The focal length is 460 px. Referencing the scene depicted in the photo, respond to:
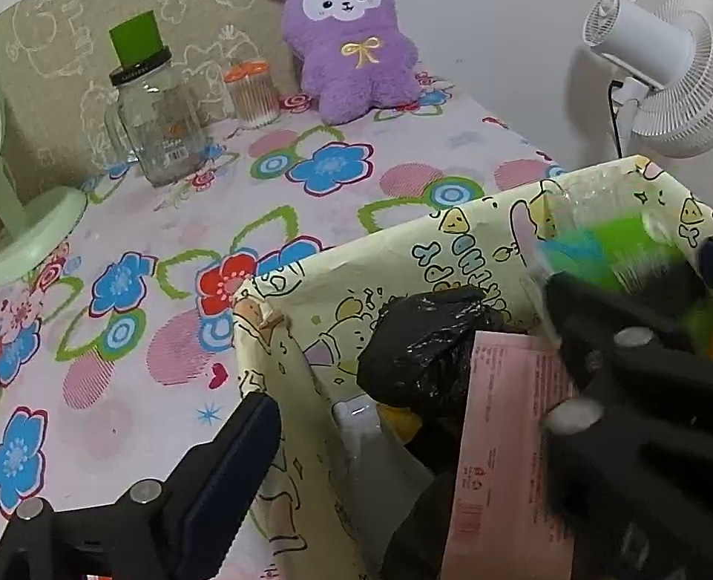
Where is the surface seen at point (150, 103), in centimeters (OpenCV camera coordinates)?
(-22.3, -18.7, 41.4)

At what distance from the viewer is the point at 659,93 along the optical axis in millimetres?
523

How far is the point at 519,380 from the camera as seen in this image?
0.140 metres

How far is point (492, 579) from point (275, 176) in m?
0.389

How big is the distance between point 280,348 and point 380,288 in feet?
0.151

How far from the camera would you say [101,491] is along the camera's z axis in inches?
9.04

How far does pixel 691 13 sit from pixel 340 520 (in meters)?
0.768

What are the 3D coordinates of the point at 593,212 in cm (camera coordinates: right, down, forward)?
(10.3, -3.4, 17.8)

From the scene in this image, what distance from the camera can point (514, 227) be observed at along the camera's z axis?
0.180 meters

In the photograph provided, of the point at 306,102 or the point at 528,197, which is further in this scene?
the point at 306,102

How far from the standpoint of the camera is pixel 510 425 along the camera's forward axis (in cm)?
13.2

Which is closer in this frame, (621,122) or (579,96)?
(621,122)

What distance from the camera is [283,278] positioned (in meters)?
0.168

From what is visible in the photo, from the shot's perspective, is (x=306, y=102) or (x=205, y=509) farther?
(x=306, y=102)

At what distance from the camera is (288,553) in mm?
100

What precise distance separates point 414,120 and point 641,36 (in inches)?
14.11

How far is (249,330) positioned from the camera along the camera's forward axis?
15.5cm

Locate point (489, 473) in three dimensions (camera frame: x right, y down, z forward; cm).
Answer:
(3.8, 5.6, 12.7)

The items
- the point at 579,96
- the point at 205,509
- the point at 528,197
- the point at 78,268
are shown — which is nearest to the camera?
the point at 205,509

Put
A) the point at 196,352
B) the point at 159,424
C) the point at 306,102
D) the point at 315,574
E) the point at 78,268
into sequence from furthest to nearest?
1. the point at 306,102
2. the point at 78,268
3. the point at 196,352
4. the point at 159,424
5. the point at 315,574

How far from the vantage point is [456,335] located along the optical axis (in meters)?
0.156

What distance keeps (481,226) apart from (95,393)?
28.2cm
